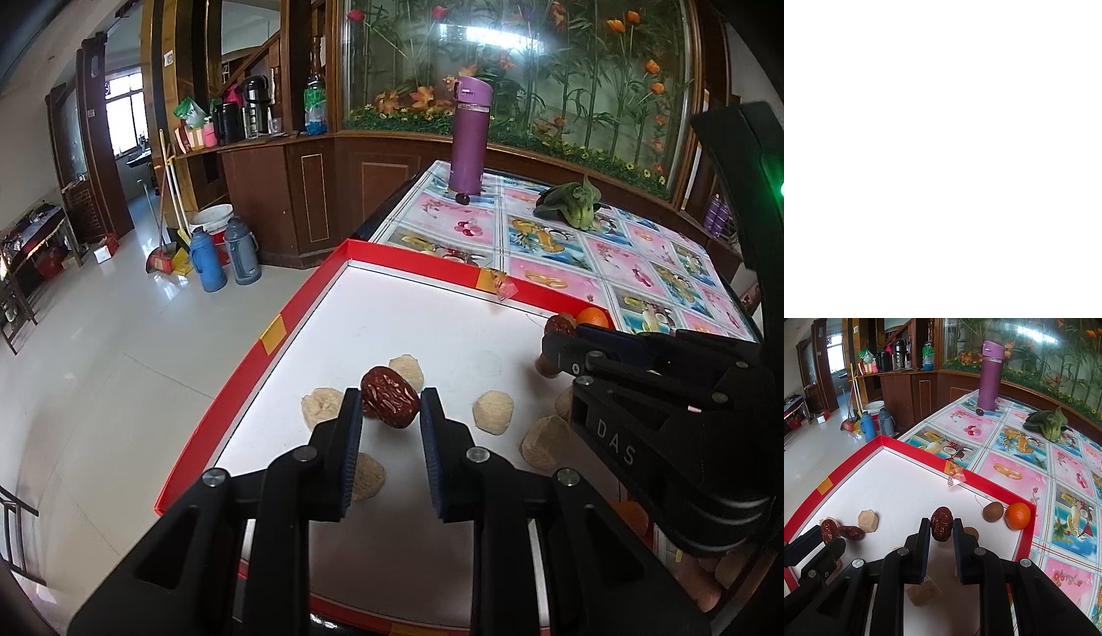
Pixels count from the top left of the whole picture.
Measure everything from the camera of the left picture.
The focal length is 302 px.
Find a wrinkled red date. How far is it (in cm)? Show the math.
Location: (390, 398)
Endpoints: (364, 376), (411, 422)
Span in pixels = sqrt((411 - 364)^2 + (422 - 376)^2) = 66 px
Physical span: about 2.8 cm
Distance = focal length * physical span / span in pixels = 302 * 2.8 / 66 = 12.8 cm
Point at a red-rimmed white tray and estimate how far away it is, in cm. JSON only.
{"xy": [289, 318], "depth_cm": 20.6}
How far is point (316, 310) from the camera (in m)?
0.239
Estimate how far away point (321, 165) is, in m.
1.296
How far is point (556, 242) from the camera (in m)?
0.386
